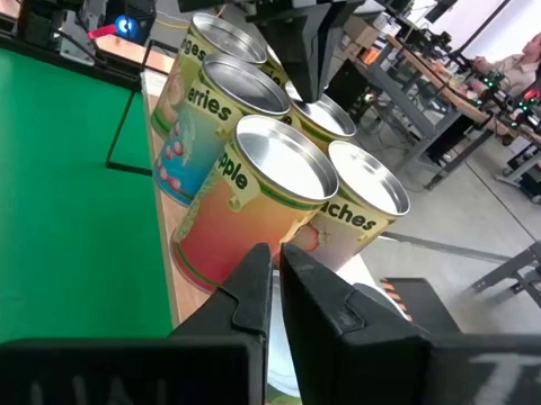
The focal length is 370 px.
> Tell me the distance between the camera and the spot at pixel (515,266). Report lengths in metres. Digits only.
2.60
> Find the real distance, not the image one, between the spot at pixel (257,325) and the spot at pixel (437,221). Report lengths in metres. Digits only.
3.46
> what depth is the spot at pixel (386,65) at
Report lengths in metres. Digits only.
3.92
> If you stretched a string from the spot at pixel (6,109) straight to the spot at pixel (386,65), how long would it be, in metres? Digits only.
4.01
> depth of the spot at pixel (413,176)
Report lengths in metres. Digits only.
3.73
